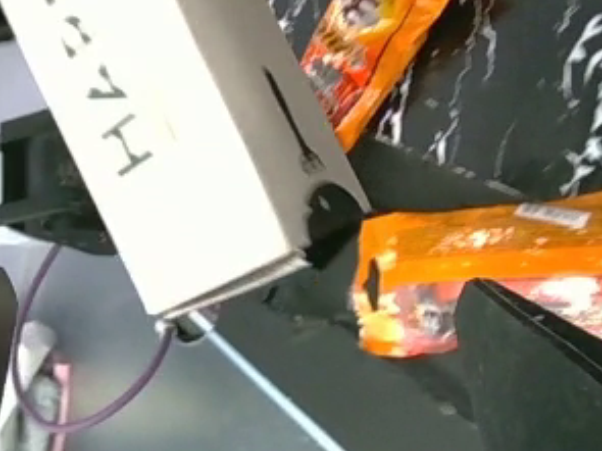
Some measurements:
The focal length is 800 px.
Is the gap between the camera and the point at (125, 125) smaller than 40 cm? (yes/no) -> Yes
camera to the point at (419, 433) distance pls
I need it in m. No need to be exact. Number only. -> 0.40
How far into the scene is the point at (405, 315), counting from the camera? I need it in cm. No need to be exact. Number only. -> 40
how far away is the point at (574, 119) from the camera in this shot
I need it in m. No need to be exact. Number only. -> 0.35
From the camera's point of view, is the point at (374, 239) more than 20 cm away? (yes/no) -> Yes
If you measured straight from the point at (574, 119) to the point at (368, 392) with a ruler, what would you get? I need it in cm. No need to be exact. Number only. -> 17
